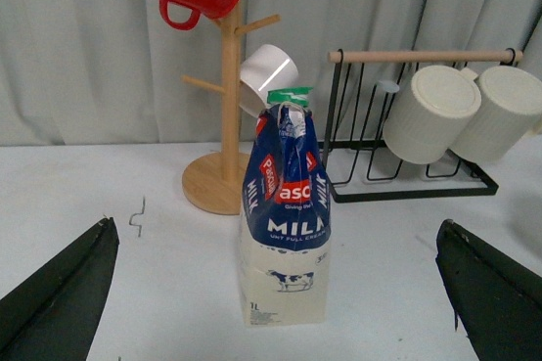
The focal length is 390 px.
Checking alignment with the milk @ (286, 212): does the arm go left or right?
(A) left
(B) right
(B) right

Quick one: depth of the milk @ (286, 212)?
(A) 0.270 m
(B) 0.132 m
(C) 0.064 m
(A) 0.270 m

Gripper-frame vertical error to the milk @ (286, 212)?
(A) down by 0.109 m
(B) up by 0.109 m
(A) down by 0.109 m

